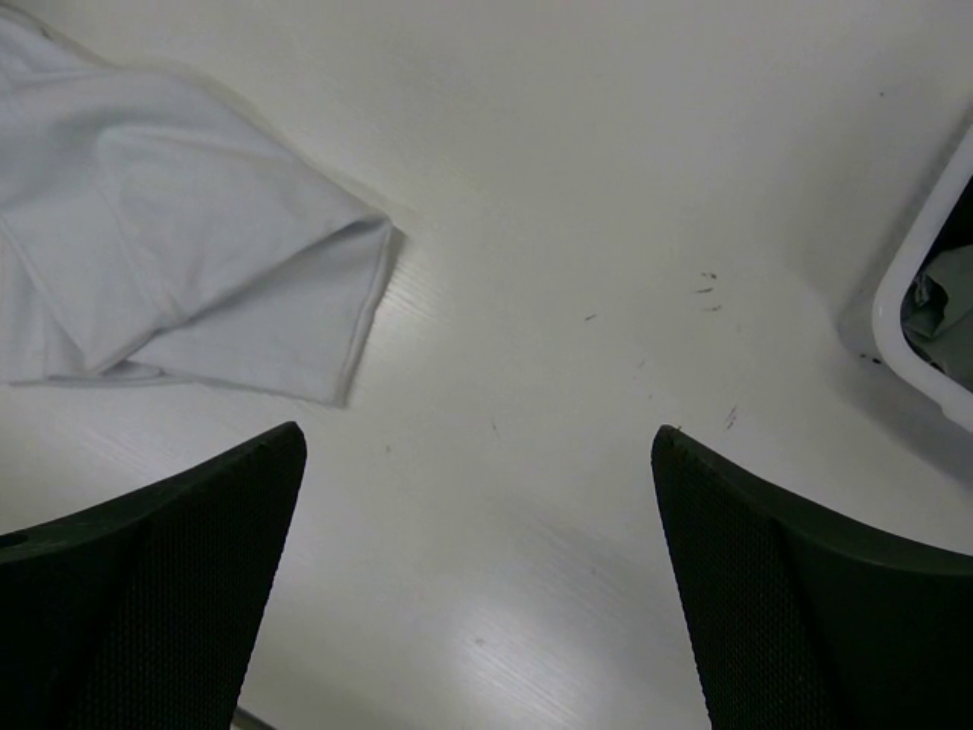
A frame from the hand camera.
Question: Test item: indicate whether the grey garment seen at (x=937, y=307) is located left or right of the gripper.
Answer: right

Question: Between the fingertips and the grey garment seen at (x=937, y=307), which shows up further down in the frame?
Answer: the fingertips

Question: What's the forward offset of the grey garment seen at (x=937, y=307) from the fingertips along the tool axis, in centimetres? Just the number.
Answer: 15.5

